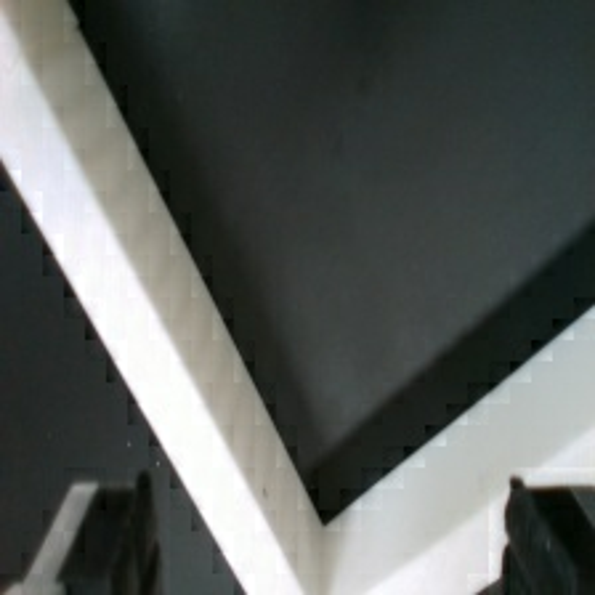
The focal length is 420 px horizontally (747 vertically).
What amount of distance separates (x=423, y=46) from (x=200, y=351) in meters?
0.097

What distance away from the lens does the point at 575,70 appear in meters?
0.136

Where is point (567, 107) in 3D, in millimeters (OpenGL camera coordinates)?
(88, 35, -139)

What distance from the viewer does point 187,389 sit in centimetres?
14.5

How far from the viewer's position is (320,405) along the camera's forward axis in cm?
17.7

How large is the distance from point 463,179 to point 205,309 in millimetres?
99

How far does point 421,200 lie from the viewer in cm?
15.1

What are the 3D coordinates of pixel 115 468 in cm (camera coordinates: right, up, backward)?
(-8.6, -4.6, -19.6)

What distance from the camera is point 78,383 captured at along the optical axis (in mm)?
185

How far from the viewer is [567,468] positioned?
13.7 cm

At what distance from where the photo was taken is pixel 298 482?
0.611 ft

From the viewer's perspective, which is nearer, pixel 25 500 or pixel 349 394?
pixel 349 394

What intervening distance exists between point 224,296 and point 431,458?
0.302ft

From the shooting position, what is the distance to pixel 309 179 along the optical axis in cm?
15.3

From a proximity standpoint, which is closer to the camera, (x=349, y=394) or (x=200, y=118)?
(x=200, y=118)

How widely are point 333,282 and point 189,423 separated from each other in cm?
6.1

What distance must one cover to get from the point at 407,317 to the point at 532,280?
4.5 cm

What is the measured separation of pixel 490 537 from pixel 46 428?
189 mm

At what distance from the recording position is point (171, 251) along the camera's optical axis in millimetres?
154

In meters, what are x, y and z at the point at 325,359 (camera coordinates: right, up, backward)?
(0.010, -0.015, -0.172)

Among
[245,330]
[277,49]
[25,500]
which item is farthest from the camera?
[25,500]

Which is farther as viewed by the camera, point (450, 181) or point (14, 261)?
point (14, 261)

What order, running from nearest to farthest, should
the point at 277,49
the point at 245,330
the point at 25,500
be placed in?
the point at 277,49
the point at 245,330
the point at 25,500
